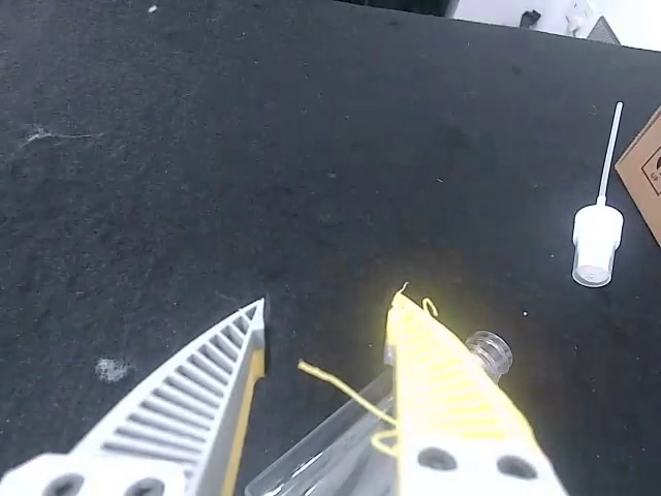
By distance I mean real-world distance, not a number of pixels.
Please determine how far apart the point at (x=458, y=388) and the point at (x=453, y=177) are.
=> 0.215 meters
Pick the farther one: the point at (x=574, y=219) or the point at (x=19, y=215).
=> The point at (x=574, y=219)
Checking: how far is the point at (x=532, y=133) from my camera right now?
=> 0.325 meters
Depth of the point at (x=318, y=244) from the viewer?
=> 0.245 meters
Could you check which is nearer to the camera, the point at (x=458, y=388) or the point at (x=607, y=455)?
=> The point at (x=458, y=388)
